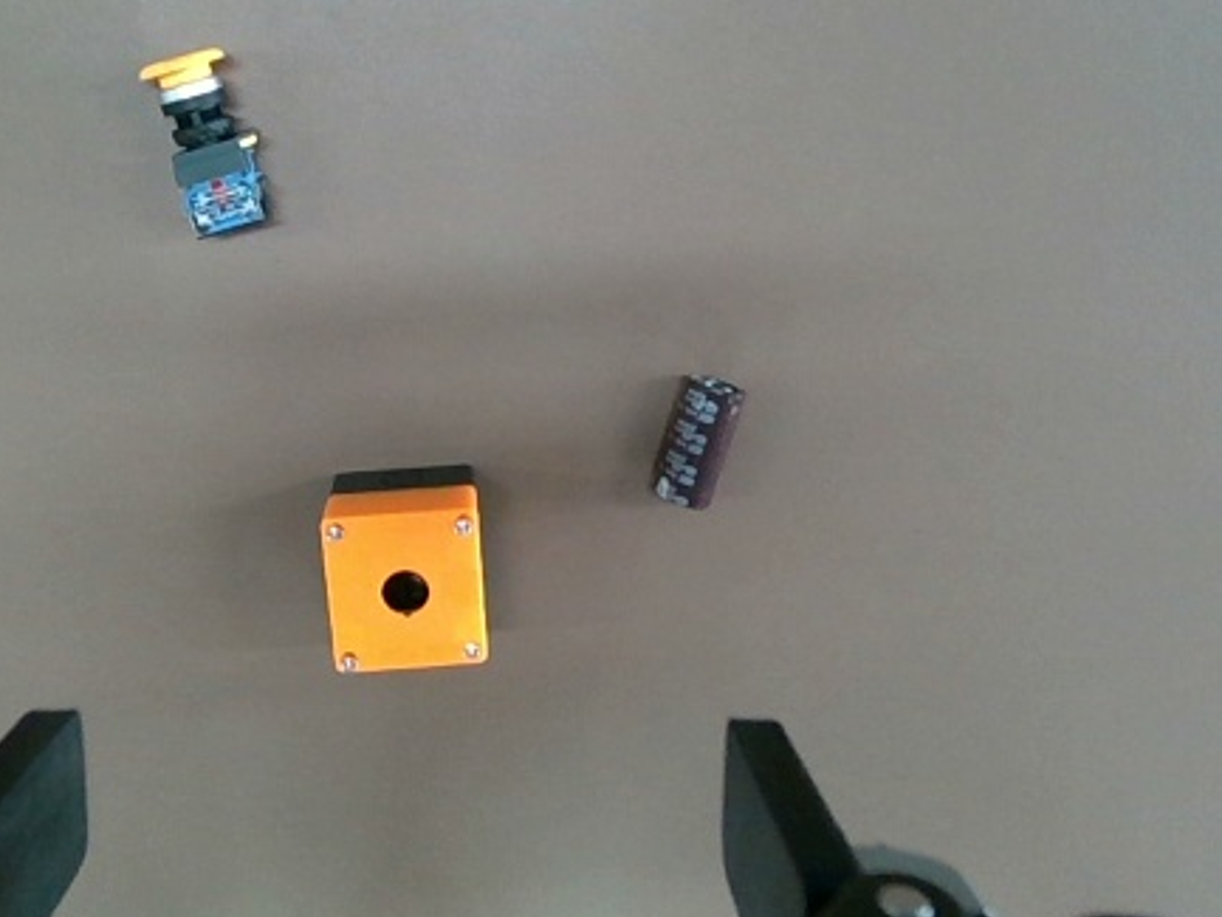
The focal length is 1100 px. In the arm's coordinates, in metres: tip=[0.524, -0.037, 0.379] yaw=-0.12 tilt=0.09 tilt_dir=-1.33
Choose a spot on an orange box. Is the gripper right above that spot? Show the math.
Orange box: at (402, 529)
Spot straight below the gripper: (432, 319)
Gap right in the picture ~ -0.016 m
Gap up in the picture ~ -0.087 m
Picture right, in the arm's axes = (cos(yaw), sin(yaw)) = (cos(-0.12), sin(-0.12)) = (0.993, -0.120)
Picture up, in the arm's axes = (-sin(yaw), cos(yaw)) = (0.120, 0.993)
Move = gap right * picture right + gap up * picture up = -0.016 * (0.993, -0.120) + (-0.087) * (0.120, 0.993) = (-0.026, -0.084) m
Goal = tip + move = (0.524, -0.037) + (-0.026, -0.084) = (0.498, -0.121) m
Length of the move = sqrt((-0.026)**2 + (-0.084)**2) = 0.088 m
Lined up (within 0.02 m)? 0.088 >= 0.02, so no
